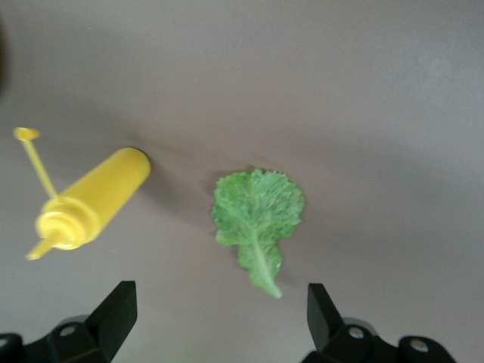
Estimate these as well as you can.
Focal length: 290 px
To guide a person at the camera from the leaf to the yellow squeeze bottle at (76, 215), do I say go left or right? Left.
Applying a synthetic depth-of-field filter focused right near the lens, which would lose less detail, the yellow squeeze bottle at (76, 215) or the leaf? The yellow squeeze bottle.
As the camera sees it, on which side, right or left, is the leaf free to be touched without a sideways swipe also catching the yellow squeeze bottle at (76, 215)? Right.
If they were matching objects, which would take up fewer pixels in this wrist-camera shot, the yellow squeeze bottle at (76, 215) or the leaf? The leaf.
